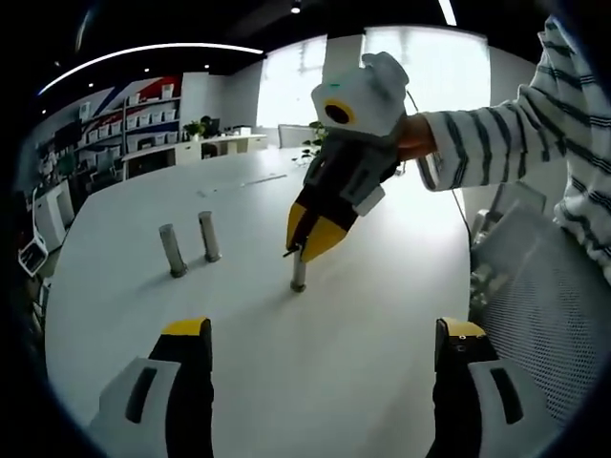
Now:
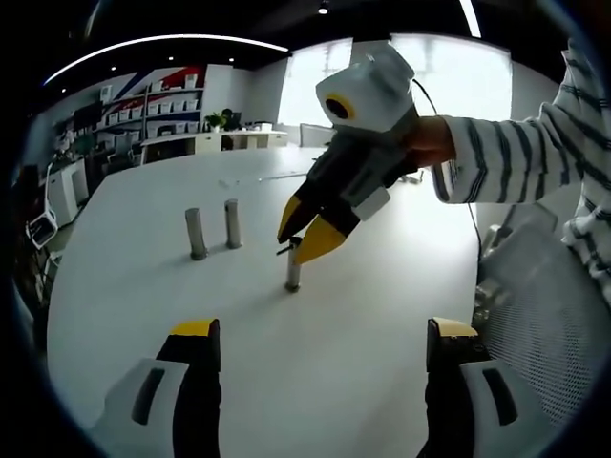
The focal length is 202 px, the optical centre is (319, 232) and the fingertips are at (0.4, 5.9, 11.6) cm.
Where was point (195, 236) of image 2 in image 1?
[171, 252]
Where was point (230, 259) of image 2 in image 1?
[210, 272]
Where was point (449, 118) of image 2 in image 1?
[428, 114]
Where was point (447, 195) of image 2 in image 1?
[433, 184]
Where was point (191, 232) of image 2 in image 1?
[167, 249]
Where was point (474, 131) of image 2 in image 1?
[452, 123]
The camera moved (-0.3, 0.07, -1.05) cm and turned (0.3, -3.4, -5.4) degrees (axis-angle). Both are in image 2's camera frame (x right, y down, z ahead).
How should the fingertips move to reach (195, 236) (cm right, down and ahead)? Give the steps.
In image 1: (171, 252)
Lens distortion: too large to triangulate
Depth ≈ 21.6 cm
Right of the camera ≈ -15.3 cm
Down from the camera ≈ 0.4 cm
Offset = (right, down, depth) − fingertips = (-15.3, 0.4, 21.6) − (0.4, 5.9, 11.6) = (-15.7, -5.5, 10.0) cm
Between the fingers? no
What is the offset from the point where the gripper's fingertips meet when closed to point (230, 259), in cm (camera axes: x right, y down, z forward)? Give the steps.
In image 1: (210, 272)
Lens distortion: too large to triangulate
Depth ≈ 24.5 cm
Right of the camera ≈ -11.6 cm
Down from the camera ≈ 3.4 cm
Offset = (right, down, depth) − fingertips = (-11.6, 3.4, 24.5) − (0.4, 5.9, 11.6) = (-12.0, -2.5, 12.9) cm
Between the fingers? no
